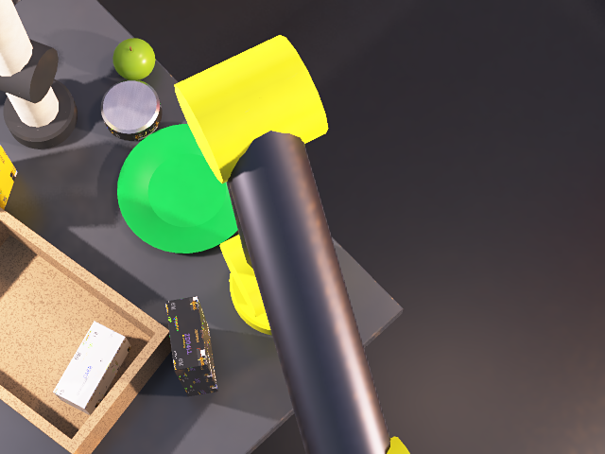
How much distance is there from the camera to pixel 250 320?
1733 millimetres

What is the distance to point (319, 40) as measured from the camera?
9.598ft

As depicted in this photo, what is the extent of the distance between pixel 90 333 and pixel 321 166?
3.927 feet

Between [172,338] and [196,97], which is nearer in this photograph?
[196,97]

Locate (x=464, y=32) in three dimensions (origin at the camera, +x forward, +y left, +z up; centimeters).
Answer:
(292.4, -36.9, 44.2)

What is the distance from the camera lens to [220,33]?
293.6cm

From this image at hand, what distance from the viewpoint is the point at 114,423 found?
1725 mm

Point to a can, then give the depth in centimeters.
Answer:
(131, 110), 183.6 centimeters

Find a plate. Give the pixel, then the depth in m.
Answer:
[174,194], 1.826 m

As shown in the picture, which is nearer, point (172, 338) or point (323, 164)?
point (172, 338)

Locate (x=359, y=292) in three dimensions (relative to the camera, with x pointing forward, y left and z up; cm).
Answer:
(177.7, -7.9, -9.1)

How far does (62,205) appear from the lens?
1828 millimetres

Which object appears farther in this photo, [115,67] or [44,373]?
[115,67]

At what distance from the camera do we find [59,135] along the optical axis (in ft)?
6.012

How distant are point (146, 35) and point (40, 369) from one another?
1.347m

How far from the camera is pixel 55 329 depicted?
1.766 m

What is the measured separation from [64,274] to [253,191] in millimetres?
652

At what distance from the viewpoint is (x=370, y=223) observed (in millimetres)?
2780

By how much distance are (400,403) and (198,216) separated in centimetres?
98.2
